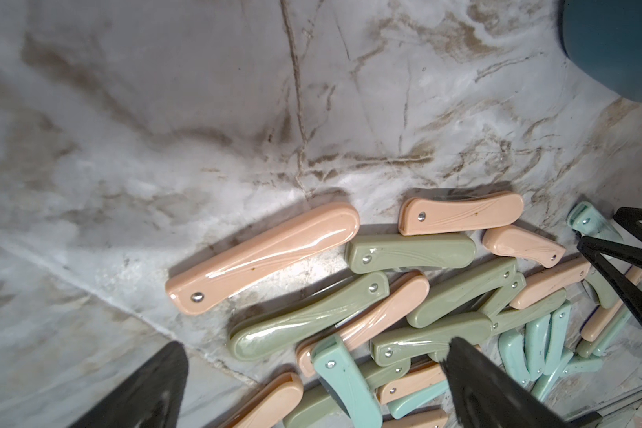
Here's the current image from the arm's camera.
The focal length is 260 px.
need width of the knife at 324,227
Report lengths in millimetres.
19 mm
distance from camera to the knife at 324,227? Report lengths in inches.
5.3 in
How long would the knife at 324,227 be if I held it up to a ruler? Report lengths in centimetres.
9.6 cm
